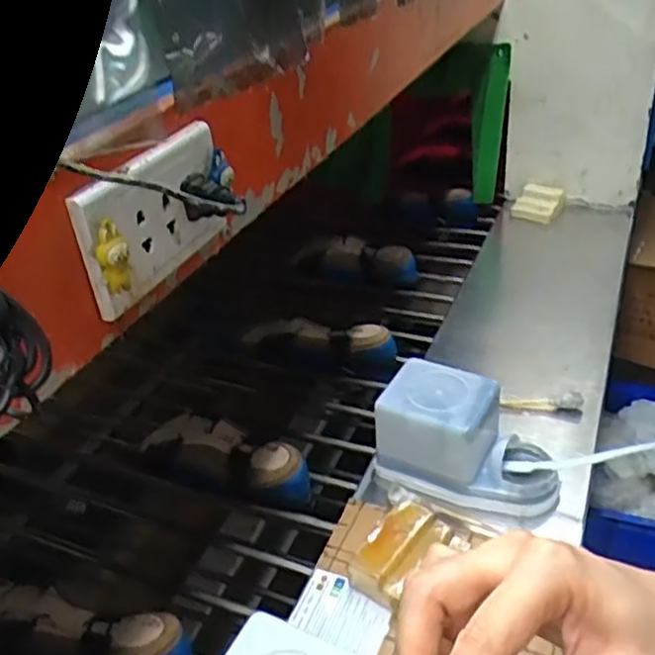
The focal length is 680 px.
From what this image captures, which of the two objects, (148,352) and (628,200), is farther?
(628,200)

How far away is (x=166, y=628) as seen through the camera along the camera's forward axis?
622 mm

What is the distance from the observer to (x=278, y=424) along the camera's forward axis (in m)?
1.073

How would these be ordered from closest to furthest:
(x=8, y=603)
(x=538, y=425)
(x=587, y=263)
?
1. (x=8, y=603)
2. (x=538, y=425)
3. (x=587, y=263)

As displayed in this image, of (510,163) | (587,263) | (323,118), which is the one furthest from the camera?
(510,163)

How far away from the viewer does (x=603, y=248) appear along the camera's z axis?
1.219 meters

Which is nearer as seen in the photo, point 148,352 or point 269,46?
point 269,46

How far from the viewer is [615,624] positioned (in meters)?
0.235

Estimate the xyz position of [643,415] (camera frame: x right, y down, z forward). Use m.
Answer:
(0.706, 0.195, 1.518)

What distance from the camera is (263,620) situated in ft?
1.666

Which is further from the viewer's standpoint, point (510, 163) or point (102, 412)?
point (510, 163)

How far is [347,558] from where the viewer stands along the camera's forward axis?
676mm

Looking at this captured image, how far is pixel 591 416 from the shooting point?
839 mm

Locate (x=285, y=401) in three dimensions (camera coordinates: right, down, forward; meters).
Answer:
(-0.065, 0.114, 1.054)

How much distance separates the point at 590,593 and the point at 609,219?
3.830ft

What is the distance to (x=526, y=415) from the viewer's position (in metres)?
0.853

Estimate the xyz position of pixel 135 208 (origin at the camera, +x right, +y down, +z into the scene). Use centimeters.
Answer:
(-10.2, -6.3, 36.2)

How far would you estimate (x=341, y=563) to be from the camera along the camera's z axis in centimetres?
67.2

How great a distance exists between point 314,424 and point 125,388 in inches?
11.82

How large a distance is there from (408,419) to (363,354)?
0.298 m

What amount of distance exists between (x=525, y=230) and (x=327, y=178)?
0.430 meters

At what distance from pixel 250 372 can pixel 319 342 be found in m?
0.131
